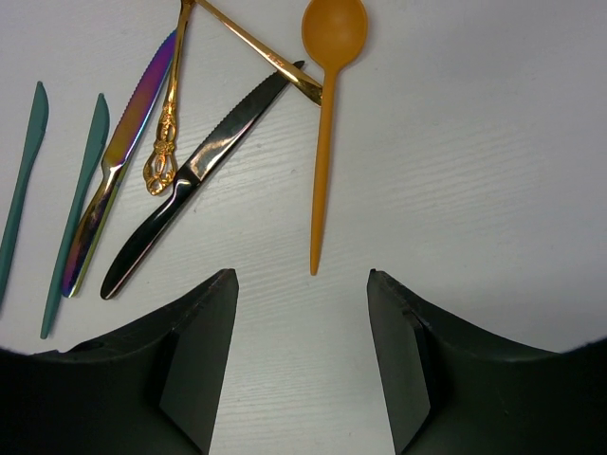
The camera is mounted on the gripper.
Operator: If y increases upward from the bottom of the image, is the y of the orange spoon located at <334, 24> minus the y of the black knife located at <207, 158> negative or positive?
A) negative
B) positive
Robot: B
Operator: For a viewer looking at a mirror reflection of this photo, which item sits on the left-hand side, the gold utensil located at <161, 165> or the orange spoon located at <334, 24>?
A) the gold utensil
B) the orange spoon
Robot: B
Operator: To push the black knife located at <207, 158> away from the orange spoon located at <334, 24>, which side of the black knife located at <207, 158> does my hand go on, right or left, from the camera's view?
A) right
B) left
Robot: A
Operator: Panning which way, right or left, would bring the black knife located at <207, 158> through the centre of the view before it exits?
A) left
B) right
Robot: A
